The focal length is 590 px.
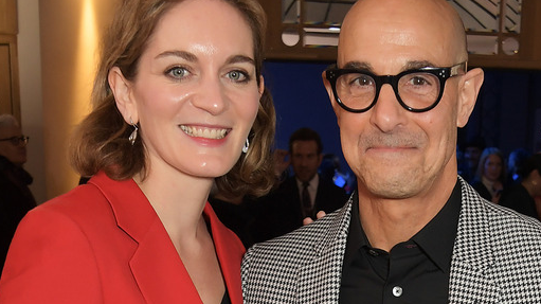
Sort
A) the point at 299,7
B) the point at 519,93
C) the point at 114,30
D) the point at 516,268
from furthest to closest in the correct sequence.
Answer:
the point at 519,93 → the point at 299,7 → the point at 114,30 → the point at 516,268

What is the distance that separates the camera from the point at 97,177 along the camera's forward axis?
4.48 feet

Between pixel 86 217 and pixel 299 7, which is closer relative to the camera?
pixel 86 217

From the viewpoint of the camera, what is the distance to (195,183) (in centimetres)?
140

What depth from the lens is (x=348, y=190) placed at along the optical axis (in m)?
6.57

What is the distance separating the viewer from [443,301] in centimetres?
119

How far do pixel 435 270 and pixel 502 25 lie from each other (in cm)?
464

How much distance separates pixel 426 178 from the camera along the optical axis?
48.0 inches

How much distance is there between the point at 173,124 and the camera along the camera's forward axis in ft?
4.32

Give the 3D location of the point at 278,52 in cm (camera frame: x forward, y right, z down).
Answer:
(538, 8, -89)

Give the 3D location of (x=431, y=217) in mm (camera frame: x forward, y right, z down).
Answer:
(1275, 353, 144)

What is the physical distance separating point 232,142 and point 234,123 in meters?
0.04

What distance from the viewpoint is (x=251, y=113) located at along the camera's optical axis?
1411 millimetres

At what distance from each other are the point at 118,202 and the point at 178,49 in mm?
352

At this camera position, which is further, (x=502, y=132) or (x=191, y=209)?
(x=502, y=132)

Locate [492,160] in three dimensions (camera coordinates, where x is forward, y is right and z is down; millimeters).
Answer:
(5473, 2104, 78)

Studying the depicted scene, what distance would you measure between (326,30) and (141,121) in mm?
4243

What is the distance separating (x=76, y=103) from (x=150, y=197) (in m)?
3.72

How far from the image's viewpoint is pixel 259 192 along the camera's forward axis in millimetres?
1799

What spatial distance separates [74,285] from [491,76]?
13.7 m

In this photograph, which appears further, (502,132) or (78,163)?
(502,132)

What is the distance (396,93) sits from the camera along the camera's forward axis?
3.95 feet

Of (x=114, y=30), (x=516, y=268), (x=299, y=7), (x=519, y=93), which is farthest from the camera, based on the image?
(x=519, y=93)
